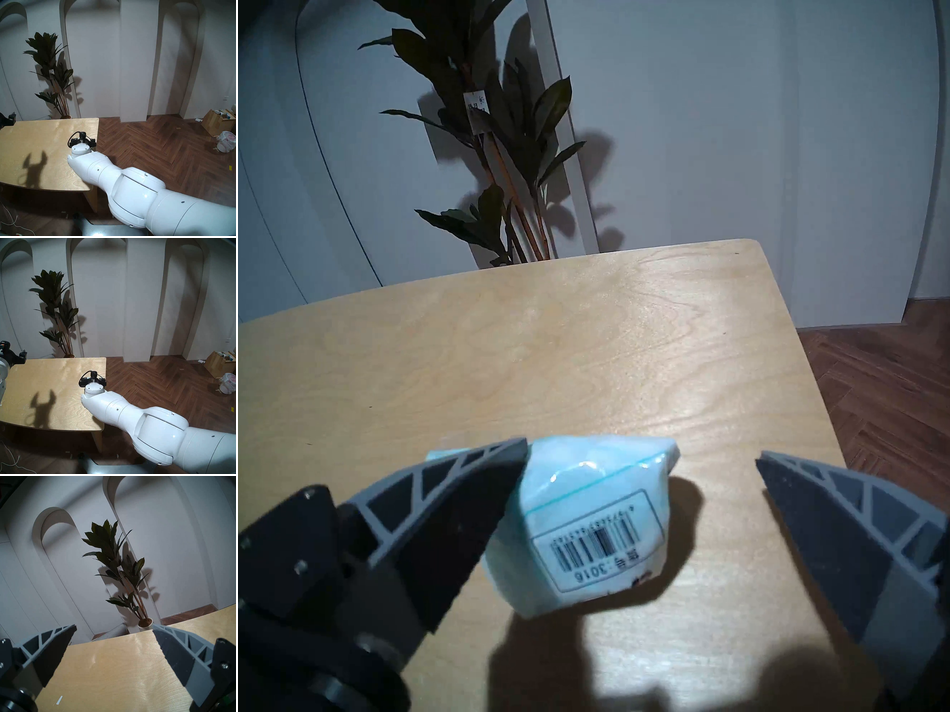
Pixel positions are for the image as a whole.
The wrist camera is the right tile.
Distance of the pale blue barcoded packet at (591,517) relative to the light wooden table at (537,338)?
7.2 inches
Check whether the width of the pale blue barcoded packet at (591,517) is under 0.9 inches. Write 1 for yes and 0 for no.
0
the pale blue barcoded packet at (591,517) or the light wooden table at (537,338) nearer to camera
the pale blue barcoded packet
